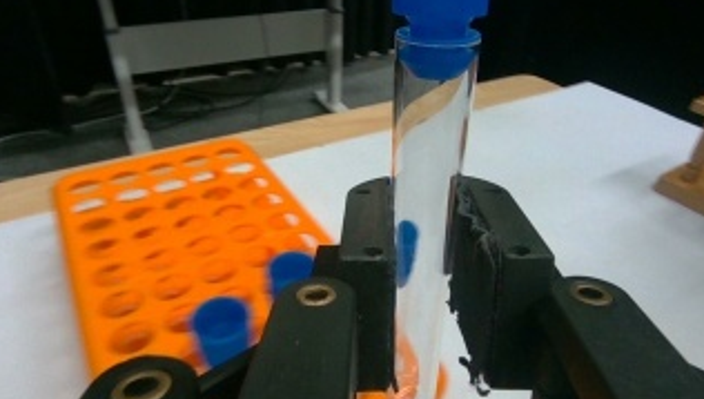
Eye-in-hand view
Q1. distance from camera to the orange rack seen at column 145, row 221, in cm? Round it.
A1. 28 cm

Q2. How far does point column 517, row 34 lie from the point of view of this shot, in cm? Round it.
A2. 141 cm

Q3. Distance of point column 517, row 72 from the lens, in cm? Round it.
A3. 146 cm

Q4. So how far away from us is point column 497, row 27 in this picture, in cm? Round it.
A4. 147 cm

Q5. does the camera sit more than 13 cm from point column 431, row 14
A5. no

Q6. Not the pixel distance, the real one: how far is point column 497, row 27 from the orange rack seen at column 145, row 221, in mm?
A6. 1431 mm

